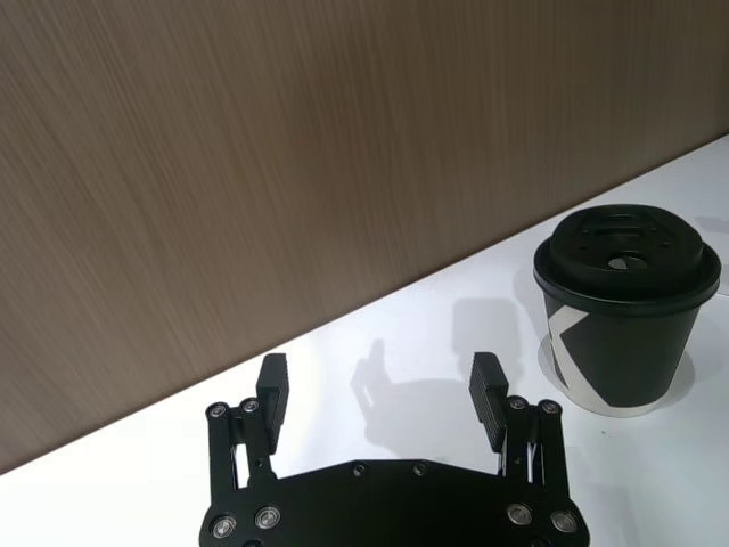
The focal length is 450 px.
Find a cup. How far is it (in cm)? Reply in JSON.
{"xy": [621, 331], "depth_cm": 22.5}
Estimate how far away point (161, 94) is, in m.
0.297
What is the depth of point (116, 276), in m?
0.330
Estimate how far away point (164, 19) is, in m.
0.282
